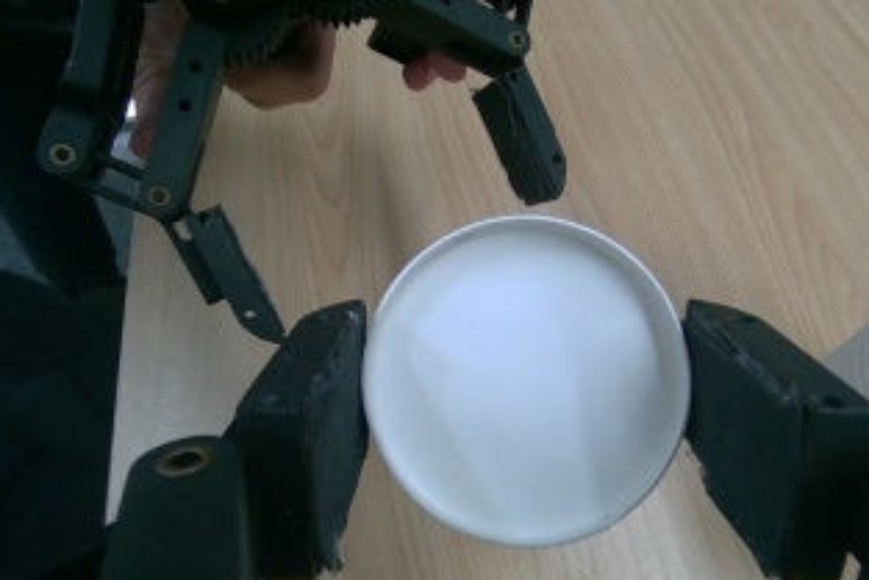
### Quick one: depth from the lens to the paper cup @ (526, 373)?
9.0 centimeters

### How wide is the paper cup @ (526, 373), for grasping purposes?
4.8 centimeters

